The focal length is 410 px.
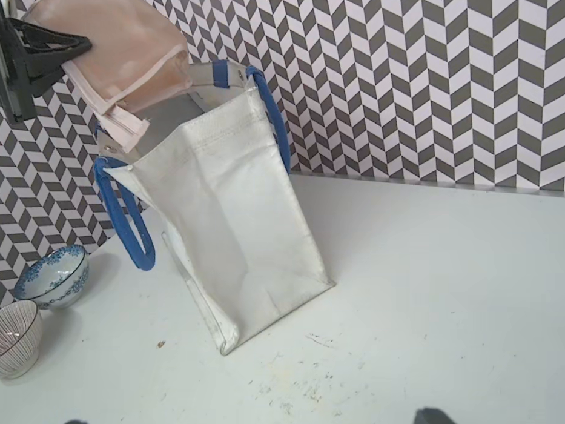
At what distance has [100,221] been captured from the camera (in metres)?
0.79

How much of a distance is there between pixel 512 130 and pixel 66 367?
609 mm

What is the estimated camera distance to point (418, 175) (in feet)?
2.02

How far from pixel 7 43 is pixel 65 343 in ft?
1.23

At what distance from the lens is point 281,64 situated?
25.67 inches

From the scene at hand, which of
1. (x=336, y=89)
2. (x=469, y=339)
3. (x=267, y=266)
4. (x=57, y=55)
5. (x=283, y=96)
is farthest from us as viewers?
(x=283, y=96)

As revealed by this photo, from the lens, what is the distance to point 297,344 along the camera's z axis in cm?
43.8

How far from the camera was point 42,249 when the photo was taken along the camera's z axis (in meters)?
0.70

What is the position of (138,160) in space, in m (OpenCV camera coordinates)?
(-0.128, -0.042, 0.346)

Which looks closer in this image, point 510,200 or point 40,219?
point 510,200

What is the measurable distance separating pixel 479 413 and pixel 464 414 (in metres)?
0.01

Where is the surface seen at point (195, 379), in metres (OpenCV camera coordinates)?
(-0.095, 0.169, 0.430)

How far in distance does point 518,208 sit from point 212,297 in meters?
0.38

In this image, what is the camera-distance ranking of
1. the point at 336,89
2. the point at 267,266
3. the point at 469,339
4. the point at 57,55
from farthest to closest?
1. the point at 336,89
2. the point at 267,266
3. the point at 469,339
4. the point at 57,55

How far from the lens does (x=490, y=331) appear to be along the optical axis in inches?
15.88

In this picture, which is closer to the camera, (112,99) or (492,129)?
(112,99)

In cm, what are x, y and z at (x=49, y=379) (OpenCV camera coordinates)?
(-29.6, 20.0, 48.0)

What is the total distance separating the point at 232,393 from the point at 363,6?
45.8cm

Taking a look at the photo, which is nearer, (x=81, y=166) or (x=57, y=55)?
(x=57, y=55)

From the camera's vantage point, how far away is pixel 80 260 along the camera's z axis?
60.0cm

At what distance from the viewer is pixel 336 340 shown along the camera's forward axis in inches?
17.03

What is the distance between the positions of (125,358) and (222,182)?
25.2cm

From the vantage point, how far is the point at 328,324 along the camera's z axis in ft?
1.48
